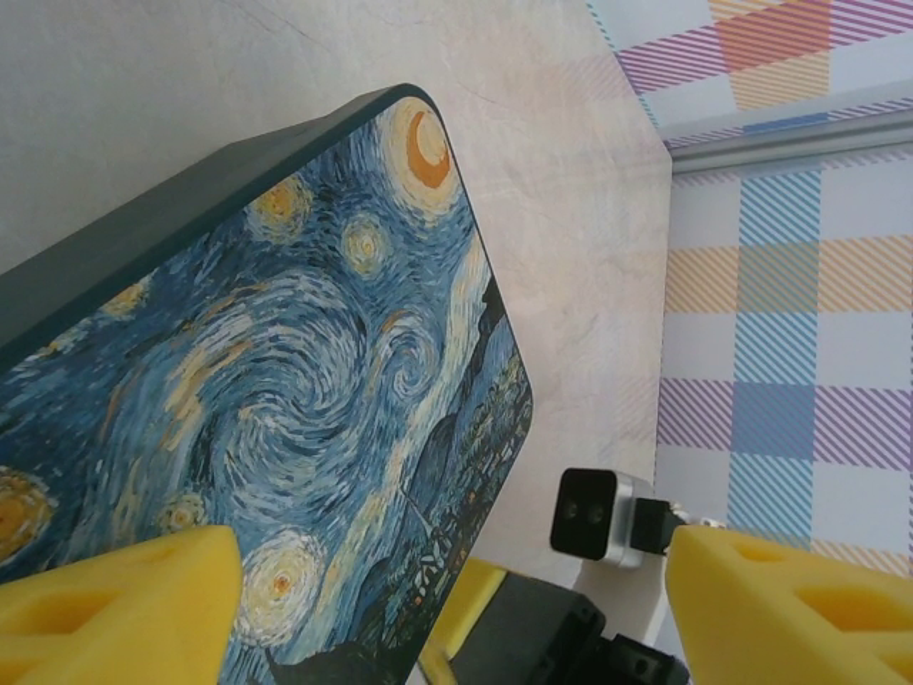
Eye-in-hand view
Find the left/right offset of the box lid located at column 300, row 357 relative to the tips of the gripper. Tell me briefly. Answer: Should be 0.03 m left.
In the gripper's camera frame: up or down to point at the box lid located at column 300, row 357? Answer in a sentence. Answer: The gripper should go up.
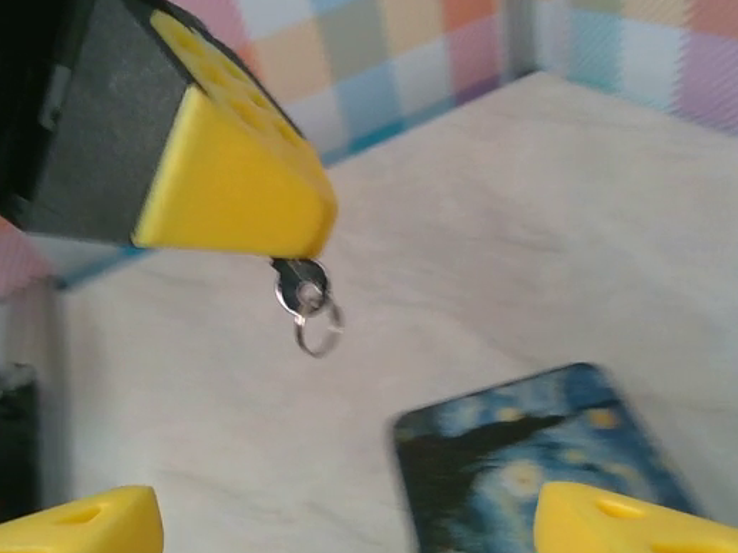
Find the left/right offset of the key located at column 304, row 298 relative to the tips of the gripper. Tell me briefly. Answer: Should be 0.01 m left.
In the gripper's camera frame: up or down to point at the key located at column 304, row 298? Answer in a sentence. Answer: The gripper should go up.
